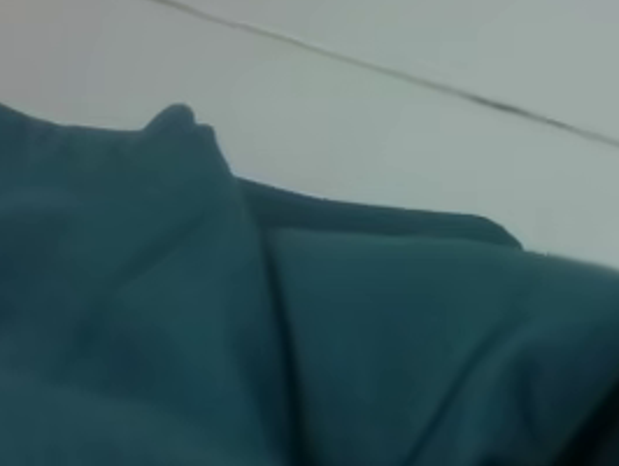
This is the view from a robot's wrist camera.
Report the depth value at the point at (82, 115). (in millimeters) Answer in JSON.
Answer: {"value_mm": 404}
Say which is more distant from the camera: the point at (63, 308) or the point at (380, 99). Answer in JSON.
Answer: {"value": "point at (380, 99)"}
Range to the point at (324, 196), in millimeters? Answer in JSON.
Answer: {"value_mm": 374}
Which is further off, the point at (408, 31) or the point at (12, 278)? Answer in JSON.
Answer: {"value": "point at (408, 31)"}
Find the distance between the point at (299, 64) and the camera. (in millimeters) Answer in JSON.
Answer: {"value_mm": 422}
If you stretched a string from the point at (380, 99) straight to the point at (299, 64), how long would it be, in millimeters? Answer in JSON.
Answer: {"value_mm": 30}
